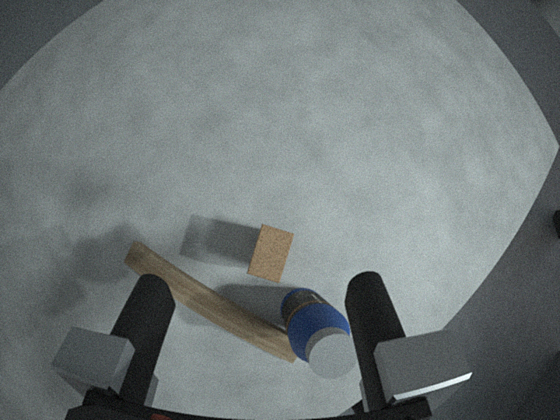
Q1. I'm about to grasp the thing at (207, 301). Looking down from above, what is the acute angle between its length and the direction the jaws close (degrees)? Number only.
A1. 32

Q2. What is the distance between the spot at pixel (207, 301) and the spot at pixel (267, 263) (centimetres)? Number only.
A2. 9.3

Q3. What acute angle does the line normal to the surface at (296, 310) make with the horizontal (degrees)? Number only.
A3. 0

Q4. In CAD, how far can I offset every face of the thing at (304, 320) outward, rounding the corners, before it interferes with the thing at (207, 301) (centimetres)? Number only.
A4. 0.6

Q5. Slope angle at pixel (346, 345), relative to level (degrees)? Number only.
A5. 0

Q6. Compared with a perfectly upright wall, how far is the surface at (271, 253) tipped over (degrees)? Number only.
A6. 90

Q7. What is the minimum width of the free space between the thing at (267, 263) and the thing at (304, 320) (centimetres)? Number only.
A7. 2.6

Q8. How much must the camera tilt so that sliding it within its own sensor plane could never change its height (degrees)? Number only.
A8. 8

